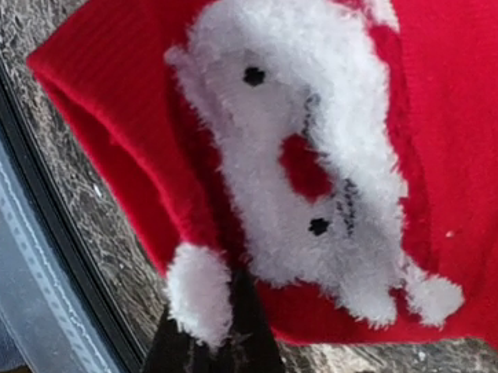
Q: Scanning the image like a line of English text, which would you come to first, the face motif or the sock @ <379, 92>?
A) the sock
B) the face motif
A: B
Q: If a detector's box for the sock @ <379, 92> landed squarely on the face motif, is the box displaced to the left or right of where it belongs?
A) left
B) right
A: A
